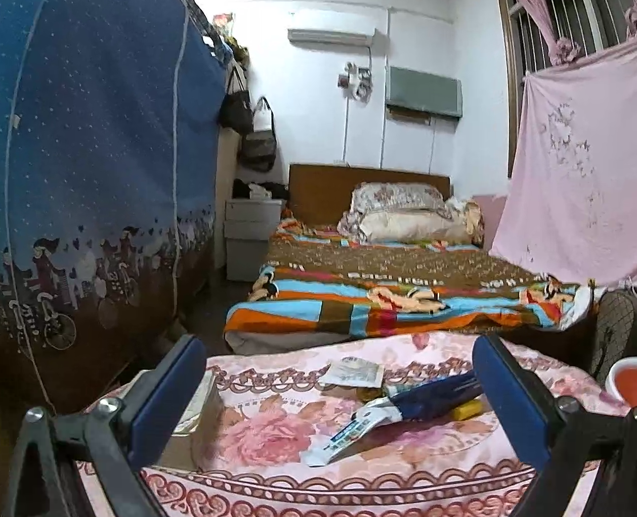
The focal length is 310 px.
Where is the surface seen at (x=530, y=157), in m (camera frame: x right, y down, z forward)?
(1.292, -0.617, 1.508)

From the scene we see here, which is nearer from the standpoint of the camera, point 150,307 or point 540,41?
point 150,307

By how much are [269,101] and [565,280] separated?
2.602 metres

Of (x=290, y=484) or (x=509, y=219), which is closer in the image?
(x=290, y=484)

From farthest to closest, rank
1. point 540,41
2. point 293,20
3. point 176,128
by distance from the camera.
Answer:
point 293,20 → point 540,41 → point 176,128

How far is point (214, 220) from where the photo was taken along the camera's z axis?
1847 mm

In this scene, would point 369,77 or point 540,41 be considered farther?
point 369,77

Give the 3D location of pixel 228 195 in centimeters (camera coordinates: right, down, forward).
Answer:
(-69.2, -47.5, 228.0)

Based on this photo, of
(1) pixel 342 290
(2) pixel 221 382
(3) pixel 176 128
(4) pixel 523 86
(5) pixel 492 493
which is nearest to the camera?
(5) pixel 492 493

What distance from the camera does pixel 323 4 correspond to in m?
2.269

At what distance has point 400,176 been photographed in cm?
256.3

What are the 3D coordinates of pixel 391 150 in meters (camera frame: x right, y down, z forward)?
(0.649, -0.963, 2.608)

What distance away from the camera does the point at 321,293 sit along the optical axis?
0.906 meters

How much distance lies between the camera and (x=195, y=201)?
1.421m

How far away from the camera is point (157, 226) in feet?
3.389

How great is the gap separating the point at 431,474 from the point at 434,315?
0.613 metres

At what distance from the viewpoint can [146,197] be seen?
93.5 cm

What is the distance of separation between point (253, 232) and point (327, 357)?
194.6 cm

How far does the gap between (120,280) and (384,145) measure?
7.893ft

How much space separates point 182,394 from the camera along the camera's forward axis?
8.7 cm

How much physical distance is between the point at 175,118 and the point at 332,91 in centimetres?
182.4

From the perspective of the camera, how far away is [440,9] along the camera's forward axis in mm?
2279

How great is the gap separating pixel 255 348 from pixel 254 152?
2180mm
